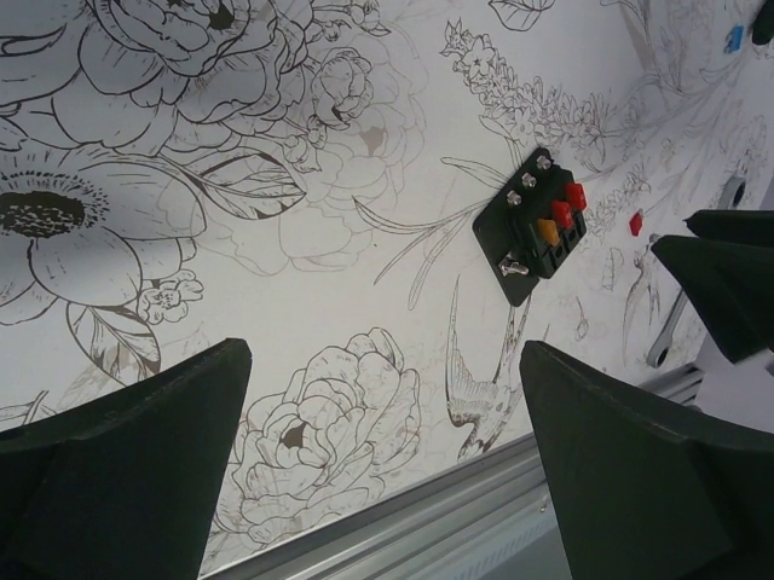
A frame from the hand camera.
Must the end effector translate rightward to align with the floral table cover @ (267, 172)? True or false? false
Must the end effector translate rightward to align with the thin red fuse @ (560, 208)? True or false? true
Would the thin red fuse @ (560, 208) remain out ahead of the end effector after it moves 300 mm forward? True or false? false
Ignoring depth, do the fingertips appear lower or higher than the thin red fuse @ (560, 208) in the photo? Lower.
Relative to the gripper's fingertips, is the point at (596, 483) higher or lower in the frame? Lower.
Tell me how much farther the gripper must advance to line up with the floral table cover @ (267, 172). Roughly 7.5 cm.
